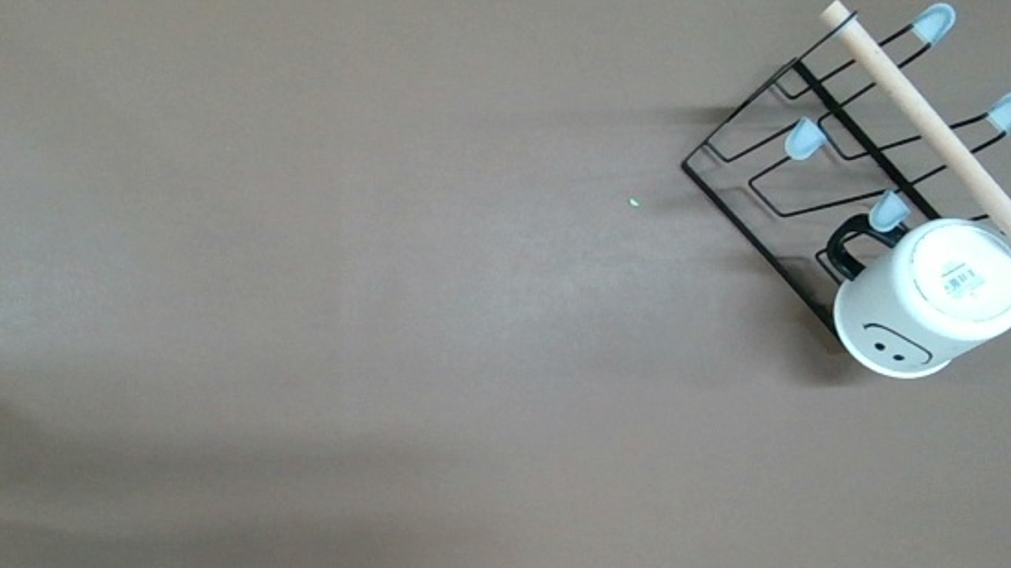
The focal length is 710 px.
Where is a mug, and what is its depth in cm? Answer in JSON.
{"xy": [938, 296], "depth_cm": 45.4}
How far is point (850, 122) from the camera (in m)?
0.601
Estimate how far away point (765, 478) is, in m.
0.629
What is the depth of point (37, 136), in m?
0.613
